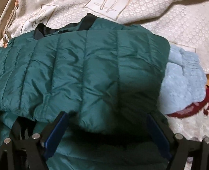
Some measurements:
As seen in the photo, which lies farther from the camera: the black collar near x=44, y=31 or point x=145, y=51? It would be the black collar near x=44, y=31.
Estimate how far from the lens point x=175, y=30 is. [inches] 9.0 inches from the camera.
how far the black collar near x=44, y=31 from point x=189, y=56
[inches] Somewhere around 14.4 inches.
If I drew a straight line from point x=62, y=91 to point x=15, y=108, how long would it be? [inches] roughly 3.2 inches
